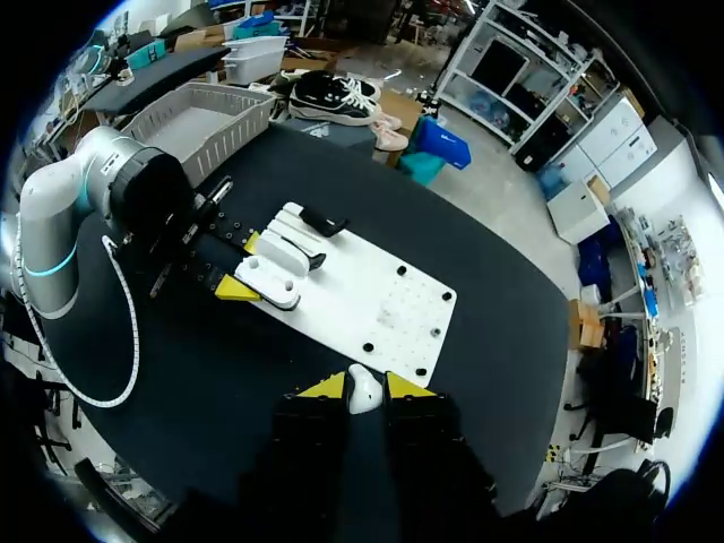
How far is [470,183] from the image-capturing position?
5.652ft

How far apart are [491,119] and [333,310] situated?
3.188m

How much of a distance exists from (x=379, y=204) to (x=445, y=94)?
117.00 inches

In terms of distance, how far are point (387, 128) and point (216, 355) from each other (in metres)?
0.894

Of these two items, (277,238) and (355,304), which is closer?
(277,238)

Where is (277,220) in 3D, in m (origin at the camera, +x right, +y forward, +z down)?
(-0.131, 0.325, -0.094)

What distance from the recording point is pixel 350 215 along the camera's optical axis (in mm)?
367

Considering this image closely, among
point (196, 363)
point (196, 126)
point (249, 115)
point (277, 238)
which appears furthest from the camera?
point (196, 126)

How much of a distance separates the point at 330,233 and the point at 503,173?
8.168 feet

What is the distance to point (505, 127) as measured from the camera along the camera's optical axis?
2115 mm

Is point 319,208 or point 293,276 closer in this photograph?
point 293,276

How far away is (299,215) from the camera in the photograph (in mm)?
311

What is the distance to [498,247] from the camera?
0.439 meters

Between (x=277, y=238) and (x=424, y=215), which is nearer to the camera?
(x=277, y=238)

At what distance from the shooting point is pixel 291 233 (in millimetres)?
323

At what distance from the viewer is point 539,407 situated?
340mm

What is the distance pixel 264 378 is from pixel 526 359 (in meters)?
0.445

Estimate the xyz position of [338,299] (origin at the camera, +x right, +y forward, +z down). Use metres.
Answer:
(-0.037, 0.309, 0.020)

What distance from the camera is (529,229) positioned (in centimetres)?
178.4

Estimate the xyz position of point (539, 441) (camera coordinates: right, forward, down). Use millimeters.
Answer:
(357, 315, 327)

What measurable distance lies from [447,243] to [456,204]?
1364 mm

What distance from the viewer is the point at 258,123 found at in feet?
1.189

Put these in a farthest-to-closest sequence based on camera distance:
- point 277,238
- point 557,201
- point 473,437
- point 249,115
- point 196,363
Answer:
point 557,201 > point 249,115 > point 473,437 > point 196,363 > point 277,238
